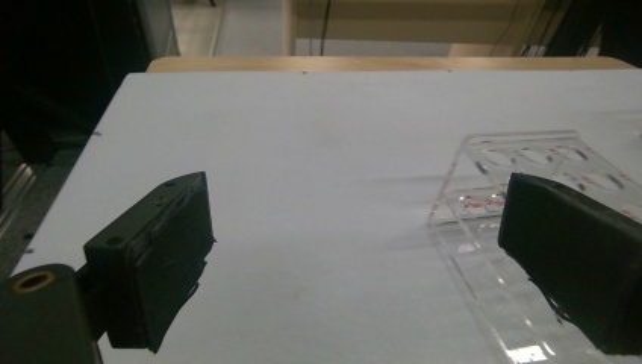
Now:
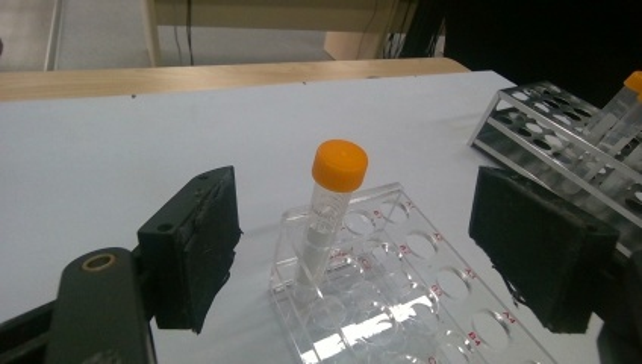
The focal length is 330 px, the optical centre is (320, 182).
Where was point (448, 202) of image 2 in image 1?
hidden
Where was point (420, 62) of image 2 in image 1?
[573, 61]
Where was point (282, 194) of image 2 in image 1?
[434, 155]
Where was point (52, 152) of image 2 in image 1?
[251, 105]
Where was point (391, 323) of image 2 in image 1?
hidden
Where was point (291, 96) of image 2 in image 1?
[437, 80]
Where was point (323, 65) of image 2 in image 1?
[464, 60]
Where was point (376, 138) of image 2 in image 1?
[526, 121]
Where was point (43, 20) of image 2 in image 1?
[208, 39]
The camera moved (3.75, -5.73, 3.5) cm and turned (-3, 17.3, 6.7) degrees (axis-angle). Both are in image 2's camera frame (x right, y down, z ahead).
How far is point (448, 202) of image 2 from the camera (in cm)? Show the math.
Match in image 1: hidden, so can't triangulate
Depth by eye ≈ 31.0 cm
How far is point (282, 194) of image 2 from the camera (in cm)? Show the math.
Match in image 1: (434, 155)
Lens distortion: small
Without the rotation = (434, 155) rotated by (3, -17.3, -6.7) degrees = (326, 132)
Shift in y = 132 - 194 = -62 px
Pixels from centre = 132 - 182 = -50 px
Depth = (focal length · move down - pixels from centre · move ahead) / shift = (330 · (-5.73) - (-50) · 3.5) / (-62) = (-1890.9 - (-175)) / (-62) = -1715.9 / (-62) = 27.7 cm
